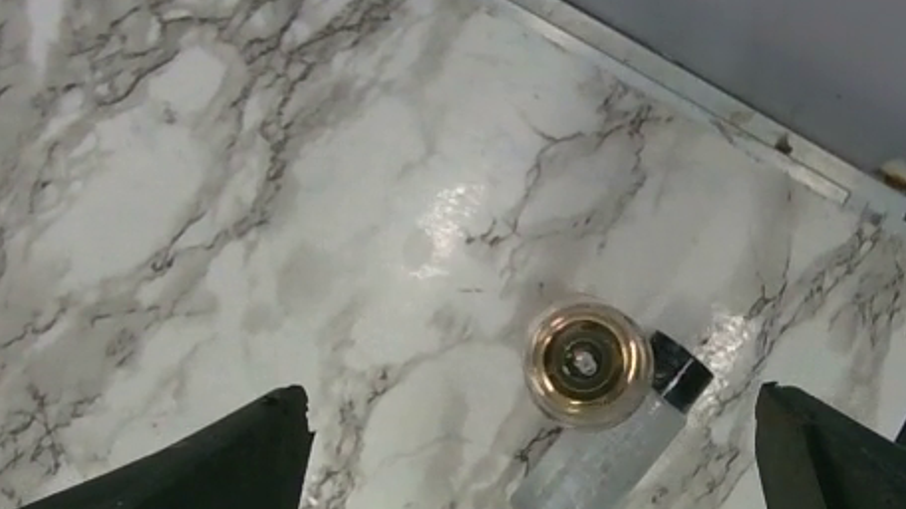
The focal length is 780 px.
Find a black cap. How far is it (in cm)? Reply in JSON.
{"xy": [682, 374], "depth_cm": 29.5}
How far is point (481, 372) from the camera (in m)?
0.32
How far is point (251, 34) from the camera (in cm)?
31.4
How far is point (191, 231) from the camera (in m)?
0.32
